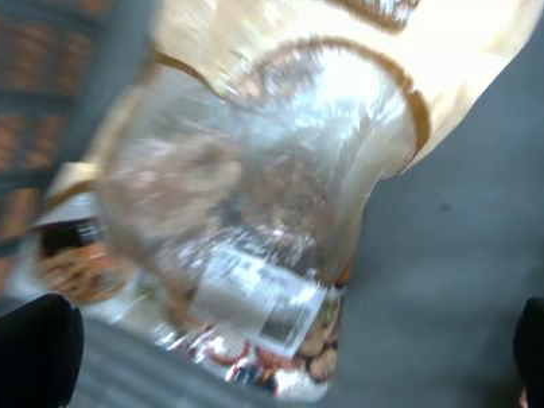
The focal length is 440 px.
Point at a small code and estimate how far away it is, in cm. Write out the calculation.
Position in the image: (288, 318)
Edges: (270, 313), (303, 329)
Span in pixels = sqrt((303 - 270)**2 + (329 - 313)**2) = 37 px
Physical span ~ 1.6 cm
Distance from the camera = focal length * physical span / span in pixels = 440 * 1.6 / 37 = 19.0 cm
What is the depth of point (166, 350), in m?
0.228
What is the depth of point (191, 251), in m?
0.190
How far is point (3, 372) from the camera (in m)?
0.072
